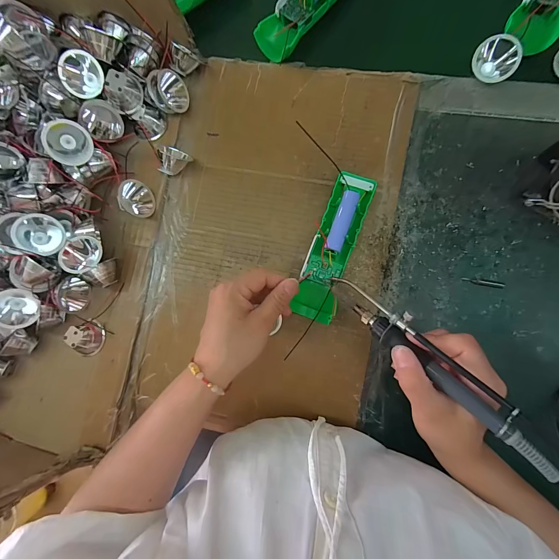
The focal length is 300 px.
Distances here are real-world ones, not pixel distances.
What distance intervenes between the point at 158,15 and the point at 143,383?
1.301 feet

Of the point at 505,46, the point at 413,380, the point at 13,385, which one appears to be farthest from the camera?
the point at 13,385

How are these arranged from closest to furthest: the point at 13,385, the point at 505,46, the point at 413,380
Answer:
the point at 413,380, the point at 505,46, the point at 13,385

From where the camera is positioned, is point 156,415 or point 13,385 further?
point 13,385

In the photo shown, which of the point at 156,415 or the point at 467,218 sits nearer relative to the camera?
the point at 156,415

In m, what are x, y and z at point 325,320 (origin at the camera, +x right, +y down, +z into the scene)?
(0.047, 0.042, 0.301)

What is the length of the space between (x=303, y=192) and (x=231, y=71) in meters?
0.171

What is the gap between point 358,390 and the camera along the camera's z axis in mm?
317

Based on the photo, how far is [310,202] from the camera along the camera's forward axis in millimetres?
334

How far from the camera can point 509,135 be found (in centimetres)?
30.4

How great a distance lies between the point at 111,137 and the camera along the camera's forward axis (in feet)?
1.096

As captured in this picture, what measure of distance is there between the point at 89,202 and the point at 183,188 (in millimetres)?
105

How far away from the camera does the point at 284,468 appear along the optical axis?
0.231 metres

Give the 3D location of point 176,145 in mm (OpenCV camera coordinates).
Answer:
(-123, -160, 353)

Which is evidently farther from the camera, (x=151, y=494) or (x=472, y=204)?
(x=472, y=204)

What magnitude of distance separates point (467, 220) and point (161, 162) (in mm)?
339

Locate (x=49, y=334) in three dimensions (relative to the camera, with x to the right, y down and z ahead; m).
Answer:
(-0.269, 0.065, 0.345)

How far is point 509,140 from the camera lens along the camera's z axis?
11.98 inches

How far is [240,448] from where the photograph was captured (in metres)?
0.268

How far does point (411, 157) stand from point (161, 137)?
290mm

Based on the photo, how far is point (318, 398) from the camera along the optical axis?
1.068 feet

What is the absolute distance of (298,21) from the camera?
0.329m

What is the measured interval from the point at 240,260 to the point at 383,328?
0.176 m
